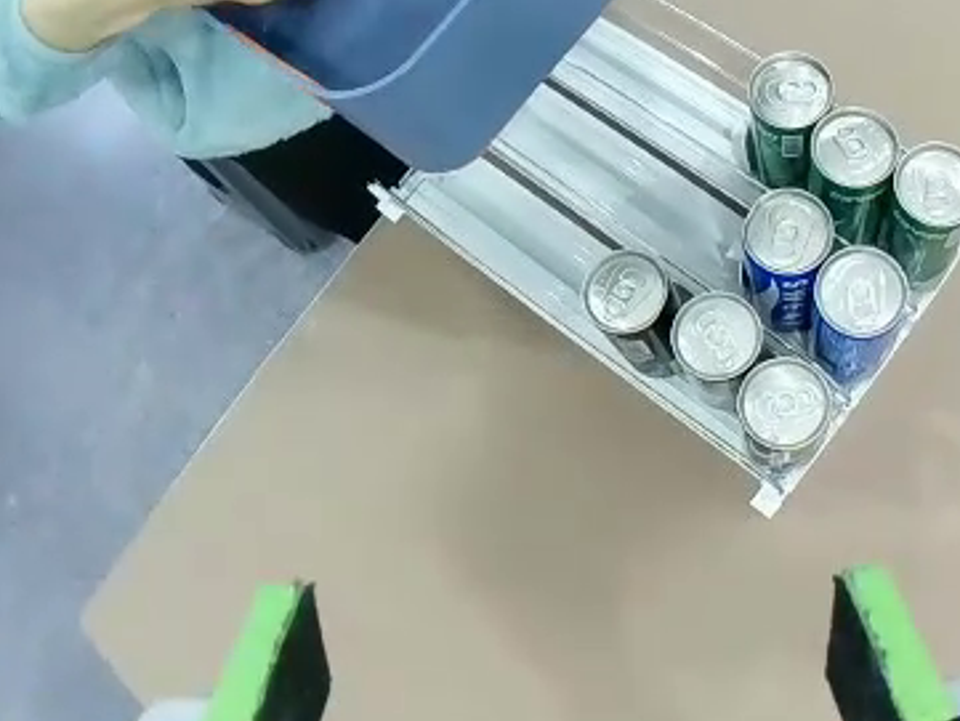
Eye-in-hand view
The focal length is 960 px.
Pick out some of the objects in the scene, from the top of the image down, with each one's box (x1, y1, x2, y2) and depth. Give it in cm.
- green soda can: [750, 53, 832, 189]; 55.0 cm
- green soda can: [808, 109, 899, 245]; 53.1 cm

